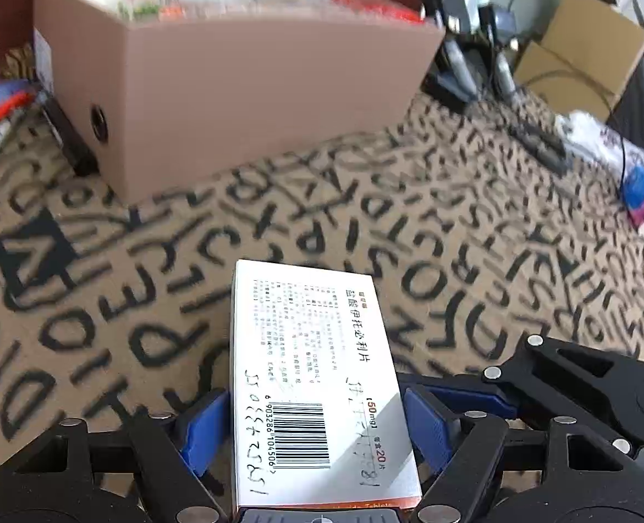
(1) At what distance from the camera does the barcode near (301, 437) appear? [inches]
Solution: 5 in
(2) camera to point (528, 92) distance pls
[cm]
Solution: 70 cm
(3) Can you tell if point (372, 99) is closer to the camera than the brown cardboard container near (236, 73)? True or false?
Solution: False
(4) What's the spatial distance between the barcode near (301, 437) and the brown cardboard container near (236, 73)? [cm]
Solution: 19 cm
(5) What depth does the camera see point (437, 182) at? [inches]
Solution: 14 in
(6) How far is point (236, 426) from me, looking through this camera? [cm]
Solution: 12 cm
